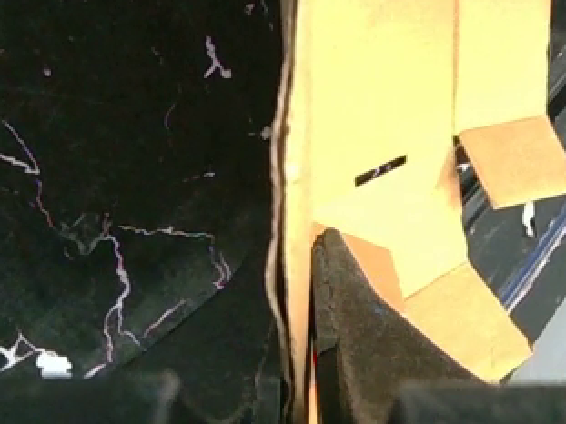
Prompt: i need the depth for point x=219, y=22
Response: 23.4 cm

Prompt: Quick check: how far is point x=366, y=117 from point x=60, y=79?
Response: 11.9 cm

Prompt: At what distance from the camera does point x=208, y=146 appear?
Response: 24.6 cm

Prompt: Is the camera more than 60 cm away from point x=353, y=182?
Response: no

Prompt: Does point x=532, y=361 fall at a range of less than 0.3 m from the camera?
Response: no

